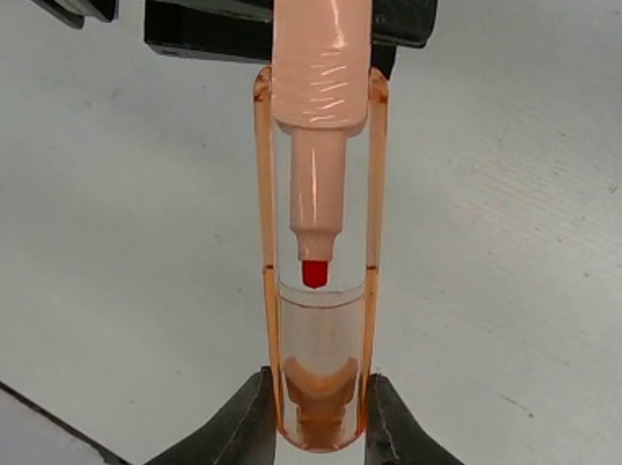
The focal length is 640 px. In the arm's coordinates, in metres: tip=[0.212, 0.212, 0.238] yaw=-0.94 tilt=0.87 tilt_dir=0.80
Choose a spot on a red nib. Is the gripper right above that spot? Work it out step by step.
Red nib: at (313, 270)
Spot straight below the gripper: (322, 390)
Gap right in the picture ≈ 0.003 m
Gap up in the picture ≈ 0.028 m
Picture right, in the arm's axes = (cos(yaw), sin(yaw)) = (cos(-0.94), sin(-0.94)) = (0.590, -0.808)
Picture up, in the arm's axes = (-sin(yaw), cos(yaw)) = (0.808, 0.590)
Move = gap right × picture right + gap up × picture up = 0.003 × (0.590, -0.808) + 0.028 × (0.808, 0.590) = (0.024, 0.014) m
New position = tip + move = (0.212, 0.212) + (0.024, 0.014) = (0.236, 0.226) m
Length of the move = √(0.024² + 0.014²) = 0.028 m
Lined up (within 0.02 m)? 0.028 ≥ 0.02, so no
